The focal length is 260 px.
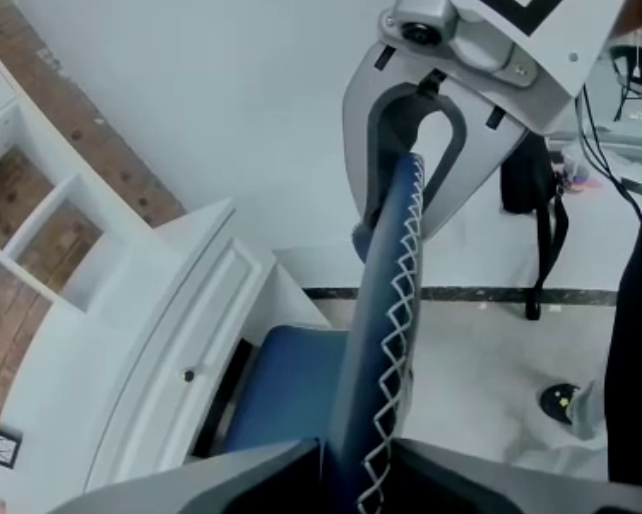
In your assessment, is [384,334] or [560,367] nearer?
[384,334]

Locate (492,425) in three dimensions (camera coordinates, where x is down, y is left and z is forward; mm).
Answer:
(498, -529, 579)

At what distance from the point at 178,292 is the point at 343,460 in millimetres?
383

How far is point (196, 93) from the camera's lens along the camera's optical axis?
66.9 centimetres

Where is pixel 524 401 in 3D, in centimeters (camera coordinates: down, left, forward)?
(42.5, -64.0, 57.8)

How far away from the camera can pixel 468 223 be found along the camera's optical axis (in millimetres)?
684

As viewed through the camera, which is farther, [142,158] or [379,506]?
[142,158]

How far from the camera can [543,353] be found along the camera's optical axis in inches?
25.30

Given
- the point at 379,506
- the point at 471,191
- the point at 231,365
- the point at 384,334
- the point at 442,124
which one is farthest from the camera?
the point at 231,365

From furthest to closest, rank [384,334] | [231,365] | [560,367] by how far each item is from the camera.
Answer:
[231,365] > [560,367] > [384,334]

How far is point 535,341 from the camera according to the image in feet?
2.243

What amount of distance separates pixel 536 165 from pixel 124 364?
3.108 feet

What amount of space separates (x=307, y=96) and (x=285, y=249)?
23.46 inches

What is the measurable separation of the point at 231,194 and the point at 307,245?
0.334m

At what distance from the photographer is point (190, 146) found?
0.829 metres

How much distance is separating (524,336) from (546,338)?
81mm

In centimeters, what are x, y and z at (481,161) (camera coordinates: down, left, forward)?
(-5.2, -8.1, 12.0)

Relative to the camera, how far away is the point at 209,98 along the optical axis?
0.673m

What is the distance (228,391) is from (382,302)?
1245 millimetres

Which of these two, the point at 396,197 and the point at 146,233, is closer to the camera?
the point at 396,197

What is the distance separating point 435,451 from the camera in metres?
0.069

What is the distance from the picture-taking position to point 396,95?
0.133 m

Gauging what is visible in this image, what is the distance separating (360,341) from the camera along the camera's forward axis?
10.6 centimetres
